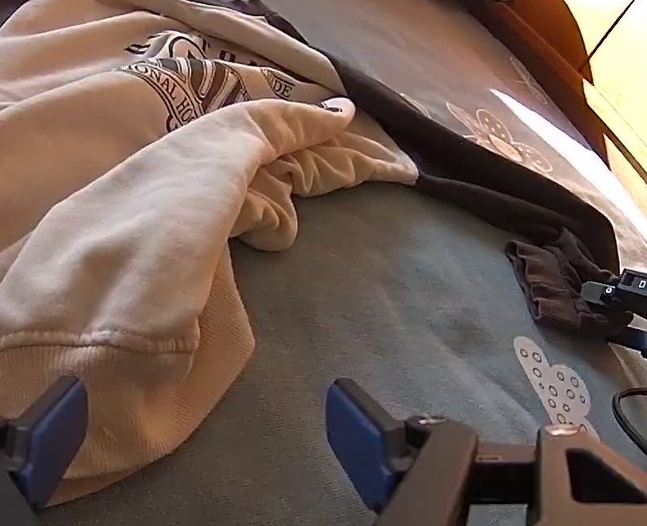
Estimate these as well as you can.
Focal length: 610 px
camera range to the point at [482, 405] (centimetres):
36
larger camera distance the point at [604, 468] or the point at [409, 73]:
point at [409, 73]
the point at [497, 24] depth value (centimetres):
106
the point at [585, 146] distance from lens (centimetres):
90
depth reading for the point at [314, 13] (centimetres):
66
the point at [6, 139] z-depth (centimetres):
24
